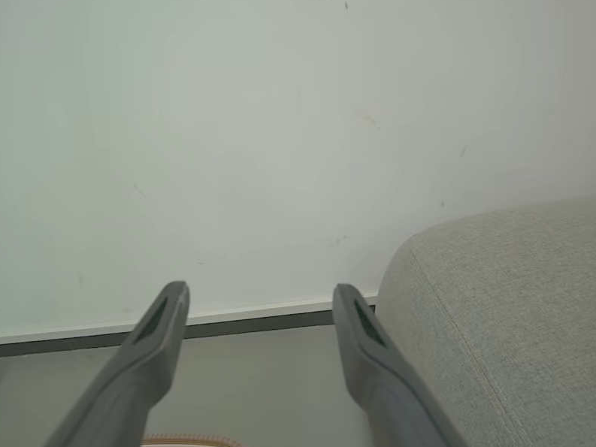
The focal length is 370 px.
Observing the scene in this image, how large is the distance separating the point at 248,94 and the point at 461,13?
1.097 feet

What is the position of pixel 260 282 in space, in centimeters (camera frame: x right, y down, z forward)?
(-8.1, 12.6, 77.4)

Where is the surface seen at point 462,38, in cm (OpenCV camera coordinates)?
(24.3, -27.4, 59.6)

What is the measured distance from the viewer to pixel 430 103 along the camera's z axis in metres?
0.633

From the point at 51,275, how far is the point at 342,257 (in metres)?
0.635

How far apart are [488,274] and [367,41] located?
410 millimetres

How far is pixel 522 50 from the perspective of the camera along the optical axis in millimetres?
604

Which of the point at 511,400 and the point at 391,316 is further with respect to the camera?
the point at 391,316

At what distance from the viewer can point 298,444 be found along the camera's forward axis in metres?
0.563

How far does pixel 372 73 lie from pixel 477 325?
44.2 cm

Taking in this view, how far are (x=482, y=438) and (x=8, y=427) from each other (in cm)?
86.5

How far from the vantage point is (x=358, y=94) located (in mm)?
626

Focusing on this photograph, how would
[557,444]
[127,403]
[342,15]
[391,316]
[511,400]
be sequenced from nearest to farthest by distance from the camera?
[127,403]
[557,444]
[511,400]
[391,316]
[342,15]

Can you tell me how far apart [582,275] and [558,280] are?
1.9cm

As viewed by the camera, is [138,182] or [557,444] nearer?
[557,444]

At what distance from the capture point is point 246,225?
28.26 inches

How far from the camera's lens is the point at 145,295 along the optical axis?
782 mm

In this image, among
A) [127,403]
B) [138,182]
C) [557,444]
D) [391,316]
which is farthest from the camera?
[138,182]

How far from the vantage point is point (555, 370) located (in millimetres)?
246

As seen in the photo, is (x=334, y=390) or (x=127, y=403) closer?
(x=127, y=403)

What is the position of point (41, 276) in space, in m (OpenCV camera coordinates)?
(-0.570, 0.113, 0.758)

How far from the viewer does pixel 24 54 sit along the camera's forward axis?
58.7 cm

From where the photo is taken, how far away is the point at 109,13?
0.571 m
